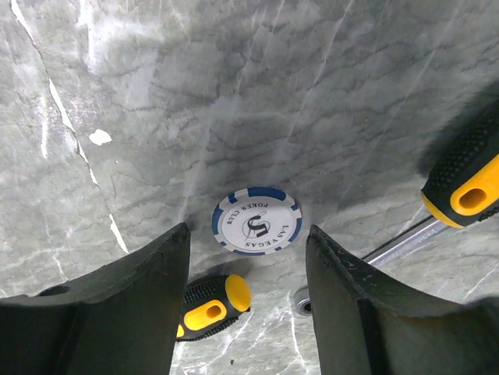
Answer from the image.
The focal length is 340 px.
Operator: Please check if the poker chip's width goes beyond 90 millimetres.
Robot: no
Operator: What depth would a depth sensor at the camera report for the yellow-handled screwdriver @ (217,294)? Tell me briefly.
Robot: The camera is 154 millimetres from the yellow-handled screwdriver @ (217,294).
Operator: depth of the poker chip
Tell me briefly.
Robot: It's roughly 148 millimetres from the lens.
